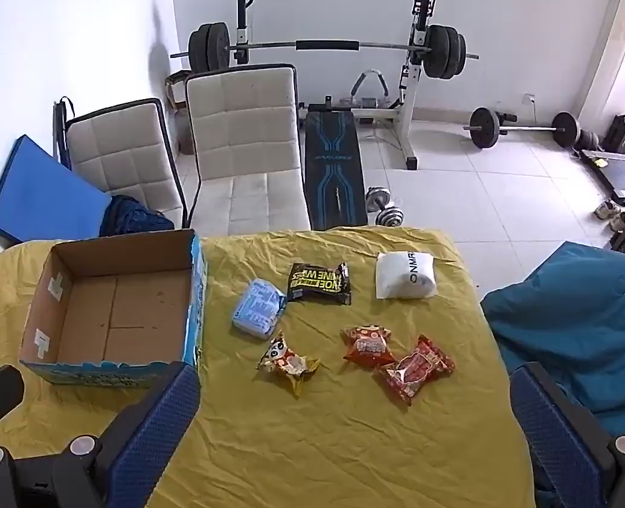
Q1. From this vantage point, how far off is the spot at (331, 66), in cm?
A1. 214

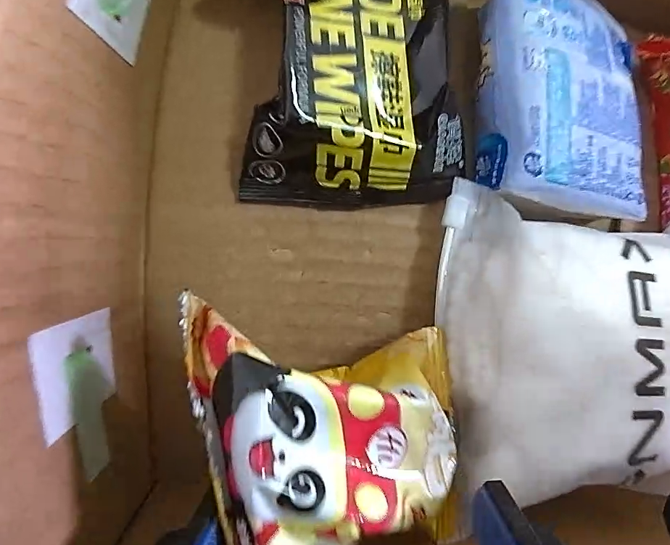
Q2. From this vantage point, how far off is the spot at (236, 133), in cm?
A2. 13

